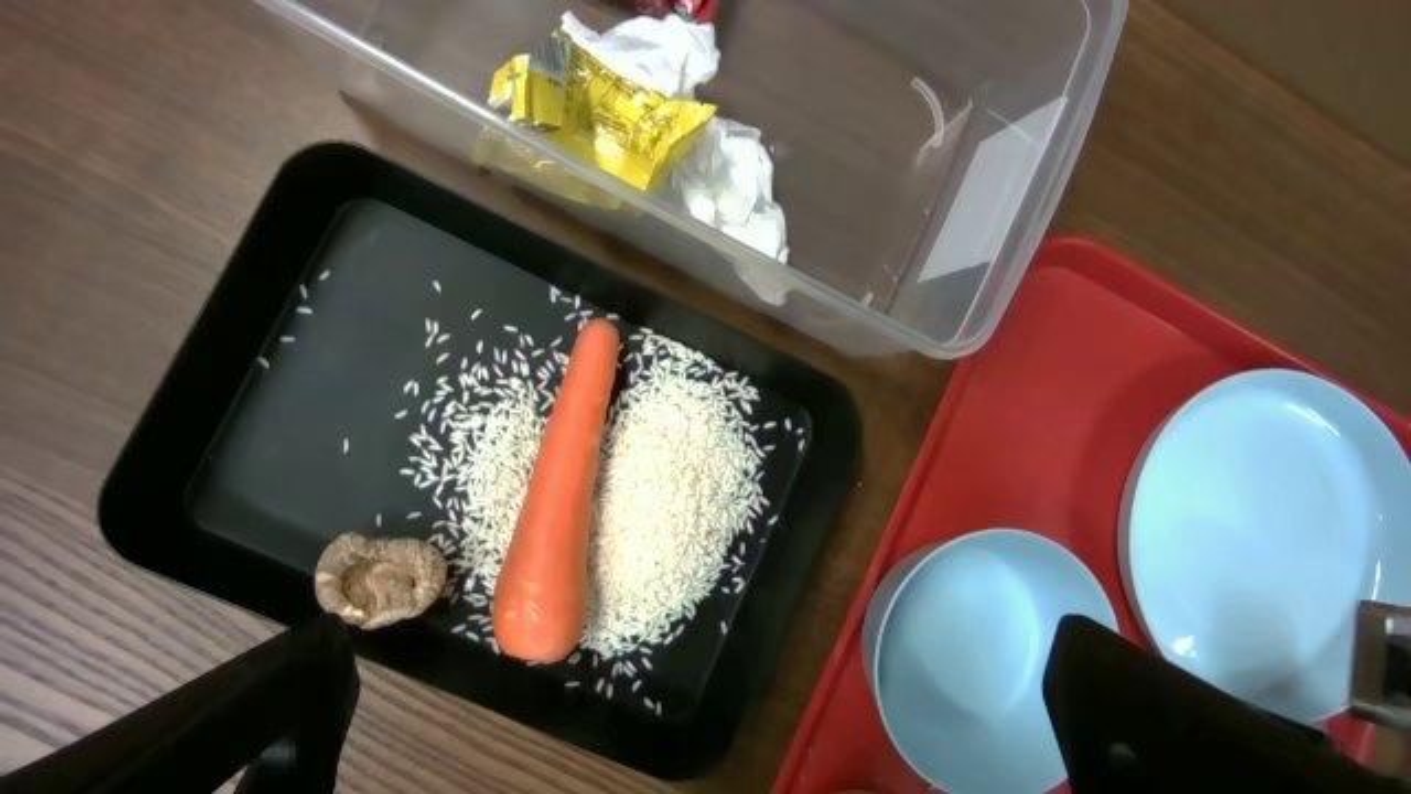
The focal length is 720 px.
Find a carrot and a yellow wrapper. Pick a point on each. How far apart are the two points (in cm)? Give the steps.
Carrot: pixel (552, 519), depth ≈ 30.3 cm
Yellow wrapper: pixel (596, 100), depth ≈ 29.3 cm
Offset across the image ≈ 17.5 cm
Depth offset = 30.3 - 29.3 = 1.0 cm
Straight-line distance = √(offset across the image² + depth offset²) = √(17.5² + 1.0²) = 17.5 cm
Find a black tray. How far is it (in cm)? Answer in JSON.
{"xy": [219, 376], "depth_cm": 30.0}
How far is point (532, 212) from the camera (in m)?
0.343
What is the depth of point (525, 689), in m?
0.317
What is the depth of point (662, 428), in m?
0.340
